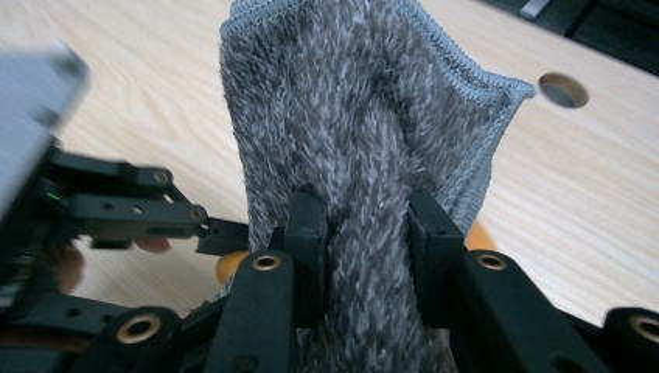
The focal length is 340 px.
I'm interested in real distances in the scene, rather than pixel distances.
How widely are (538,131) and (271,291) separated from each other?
1.090 feet

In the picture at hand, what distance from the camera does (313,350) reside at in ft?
0.256

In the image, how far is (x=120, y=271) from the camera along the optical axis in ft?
0.744

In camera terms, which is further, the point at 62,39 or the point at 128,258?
the point at 62,39

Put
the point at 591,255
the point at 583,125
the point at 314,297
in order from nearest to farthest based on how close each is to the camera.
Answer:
the point at 314,297 < the point at 591,255 < the point at 583,125

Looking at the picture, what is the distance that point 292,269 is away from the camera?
6.7cm

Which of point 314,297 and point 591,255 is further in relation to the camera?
point 591,255

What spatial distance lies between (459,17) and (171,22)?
0.321m

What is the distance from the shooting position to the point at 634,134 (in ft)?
1.046

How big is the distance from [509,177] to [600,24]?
1.500 meters

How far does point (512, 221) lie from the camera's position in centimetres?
26.4

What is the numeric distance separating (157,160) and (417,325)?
0.841 feet

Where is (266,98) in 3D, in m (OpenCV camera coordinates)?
(-0.017, -0.024, 0.094)

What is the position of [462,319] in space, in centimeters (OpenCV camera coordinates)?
(2.7, 2.7, 6.8)

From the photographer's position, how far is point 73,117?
287 millimetres

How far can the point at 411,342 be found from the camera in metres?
0.074

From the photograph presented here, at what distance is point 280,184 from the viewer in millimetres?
93

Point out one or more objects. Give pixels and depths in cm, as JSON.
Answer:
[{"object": "fuzzy grey towel", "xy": [373, 156], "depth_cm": 8.7}]
